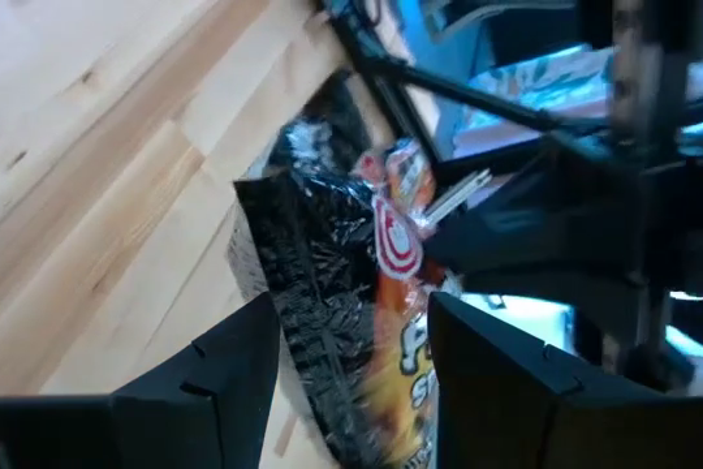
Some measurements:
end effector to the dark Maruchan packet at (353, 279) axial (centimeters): 1.1
